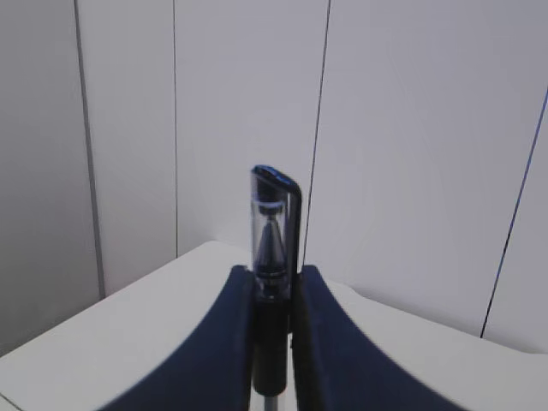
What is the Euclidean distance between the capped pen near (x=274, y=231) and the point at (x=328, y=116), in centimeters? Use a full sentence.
A string stretched from the capped pen near (x=274, y=231) to the point at (x=328, y=116) would measure 81.3 centimeters.
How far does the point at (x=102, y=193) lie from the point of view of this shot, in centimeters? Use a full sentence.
The depth of the point at (x=102, y=193) is 137.7 centimeters.
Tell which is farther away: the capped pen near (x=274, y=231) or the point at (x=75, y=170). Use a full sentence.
Of the capped pen near (x=274, y=231) and the point at (x=75, y=170), the one with the larger depth is the point at (x=75, y=170).
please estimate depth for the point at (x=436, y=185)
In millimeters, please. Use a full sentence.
The range from the camera to the point at (x=436, y=185) is 814 millimeters.
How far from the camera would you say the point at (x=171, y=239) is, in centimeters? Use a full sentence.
In camera coordinates, the point at (x=171, y=239) has a depth of 126.7 centimeters.
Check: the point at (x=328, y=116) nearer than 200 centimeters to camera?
Yes.
